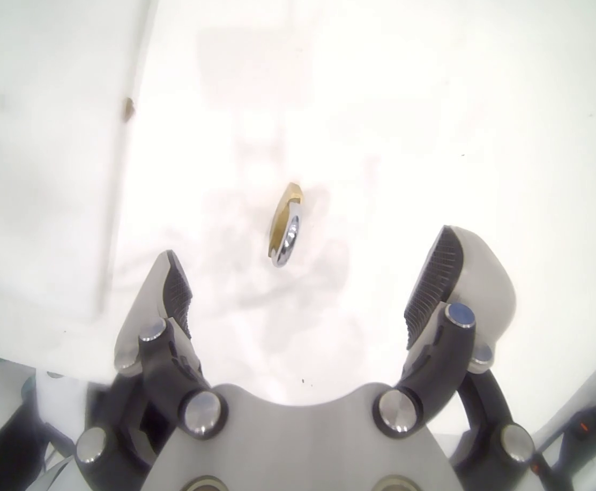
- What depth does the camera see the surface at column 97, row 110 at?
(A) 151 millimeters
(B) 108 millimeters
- A
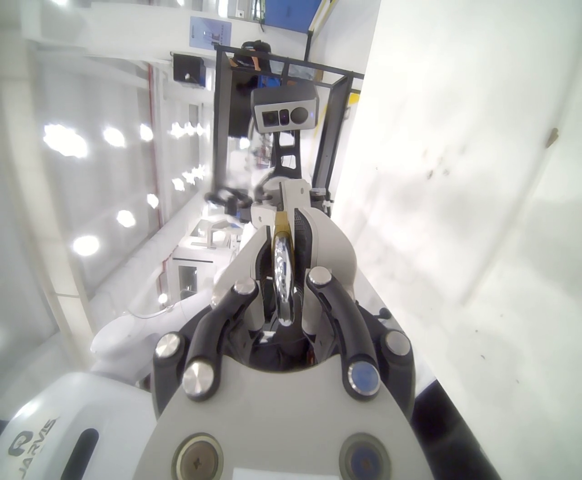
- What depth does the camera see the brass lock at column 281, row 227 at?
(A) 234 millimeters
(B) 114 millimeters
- B
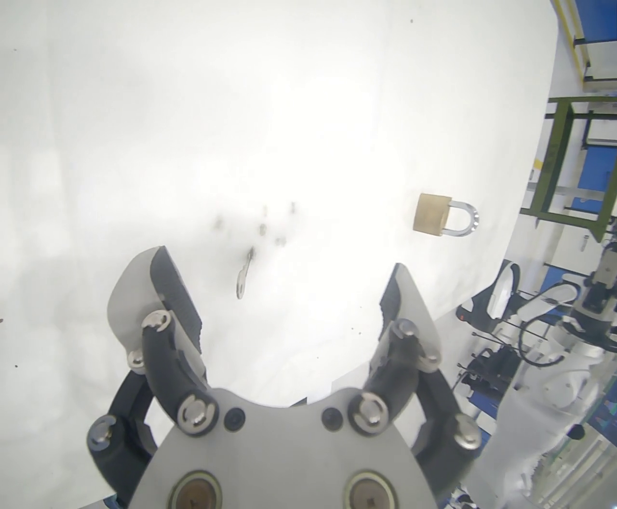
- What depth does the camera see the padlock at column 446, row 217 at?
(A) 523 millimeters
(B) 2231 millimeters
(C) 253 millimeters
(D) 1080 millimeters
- C
